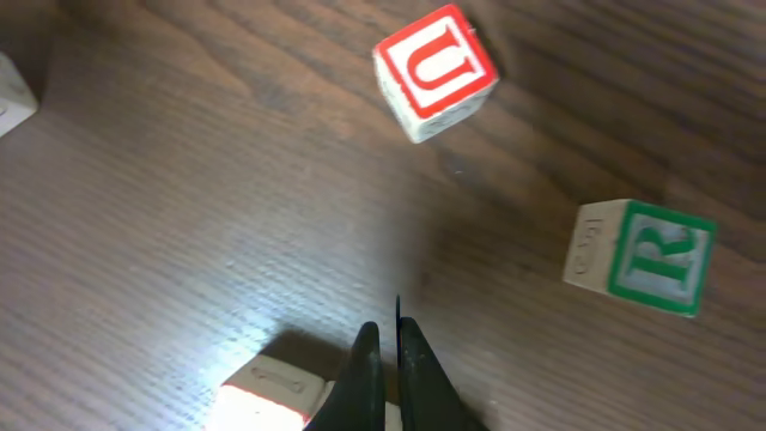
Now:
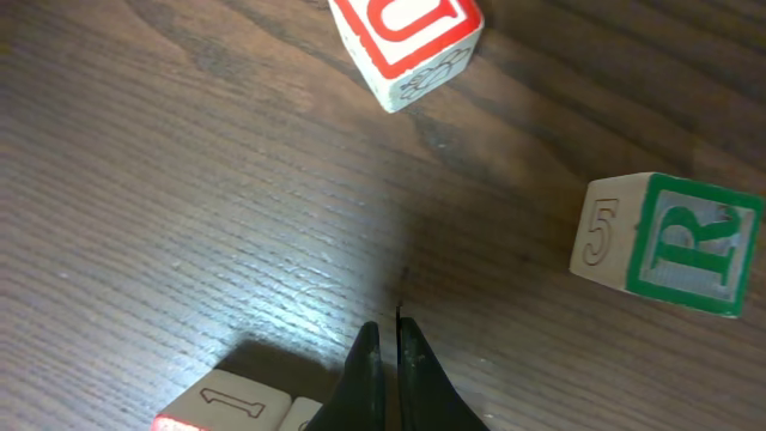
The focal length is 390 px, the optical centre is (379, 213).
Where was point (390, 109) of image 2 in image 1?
[417, 140]
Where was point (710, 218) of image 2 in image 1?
[674, 237]
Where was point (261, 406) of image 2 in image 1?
[302, 384]
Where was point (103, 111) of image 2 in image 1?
[175, 133]
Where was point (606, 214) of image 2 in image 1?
[592, 232]
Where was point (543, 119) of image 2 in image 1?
[543, 153]
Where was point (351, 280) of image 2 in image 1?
[379, 282]
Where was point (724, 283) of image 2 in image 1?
[684, 289]
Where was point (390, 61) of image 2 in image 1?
[423, 105]
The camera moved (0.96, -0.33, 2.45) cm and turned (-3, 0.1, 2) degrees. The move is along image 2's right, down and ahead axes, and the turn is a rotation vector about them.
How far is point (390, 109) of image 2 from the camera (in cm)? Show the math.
In image 1: (417, 140)
Lens distortion: small
With the camera's turn undone = (417, 140) rotated by (3, -0.1, -2) degrees = (414, 117)
Shift in x = 414 − 390 = 24 px
Pixels from centre = 414 − 379 = 35 px
Depth = (focal length × move right − pixels from centre × move ahead) ÷ shift = (390 × 0.96 − 35 × 2.45) ÷ 24 = (374.4 − 85.75) ÷ 24 = 288.65 ÷ 24 = 12.0 cm
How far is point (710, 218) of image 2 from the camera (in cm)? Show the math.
In image 1: (674, 237)
Lens distortion: small
With the camera's turn undone = (674, 237) rotated by (3, -0.1, -2) degrees = (673, 206)
Shift in x = 673 − 710 = -37 px
Pixels from centre = 673 − 379 = 294 px
Depth = (focal length × move right − pixels from centre × move ahead) ÷ shift = (390 × 0.96 − 294 × 2.45) ÷ (-37) = (374.4 − 720.3) ÷ (-37) = -345.9 ÷ (-37) = 9.3 cm
